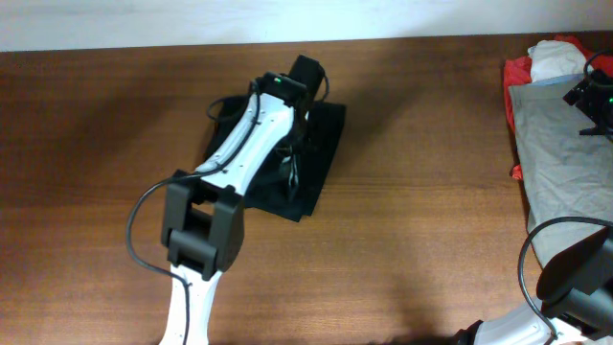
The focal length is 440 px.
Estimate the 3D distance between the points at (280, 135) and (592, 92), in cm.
51.5
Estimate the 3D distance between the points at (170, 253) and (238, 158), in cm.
15.0
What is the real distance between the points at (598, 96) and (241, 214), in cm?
60.4
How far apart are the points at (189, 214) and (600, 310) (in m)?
0.489
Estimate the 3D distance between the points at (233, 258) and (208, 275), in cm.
4.0
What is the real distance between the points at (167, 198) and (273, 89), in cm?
22.2
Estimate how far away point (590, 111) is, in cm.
71.5
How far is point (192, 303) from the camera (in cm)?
59.8
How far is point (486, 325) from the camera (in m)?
0.680
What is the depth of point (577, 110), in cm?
72.2
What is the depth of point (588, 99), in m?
0.714
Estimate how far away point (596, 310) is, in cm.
47.4
